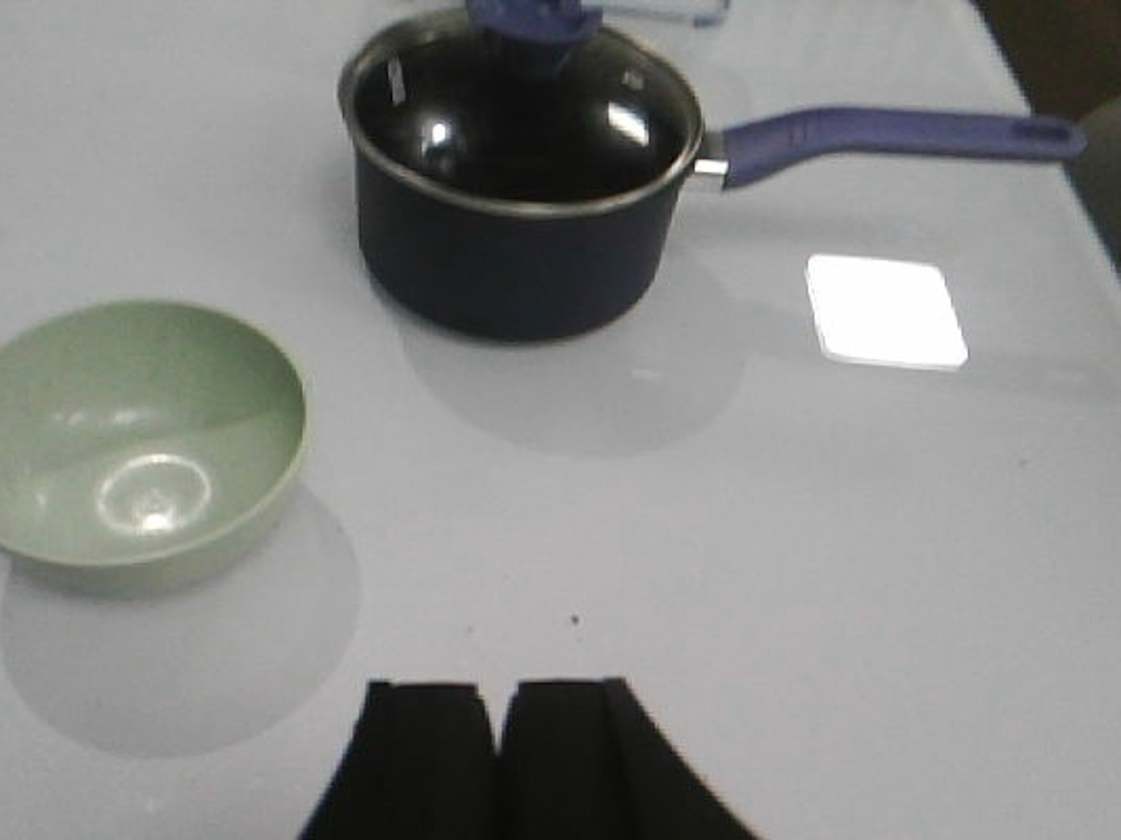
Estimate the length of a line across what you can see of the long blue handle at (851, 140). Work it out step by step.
Physical size ~ 15.5 cm
Edge pixels: (726, 151), (1069, 123)
Apparent size = sqrt((1069 - 726)**2 + (151 - 123)**2) = 344 px
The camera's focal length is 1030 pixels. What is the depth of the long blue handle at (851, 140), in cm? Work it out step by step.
Distance from the camera = focal length * physical size / apparent size = 1030 * 15.5 / 344 = 46.4 cm
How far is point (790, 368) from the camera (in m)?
0.517
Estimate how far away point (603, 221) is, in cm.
44.9
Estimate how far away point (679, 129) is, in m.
0.481
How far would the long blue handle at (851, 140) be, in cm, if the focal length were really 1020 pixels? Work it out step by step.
Distance from the camera = focal length * physical size / apparent size = 1020 * 15.5 / 344 = 46.0 cm
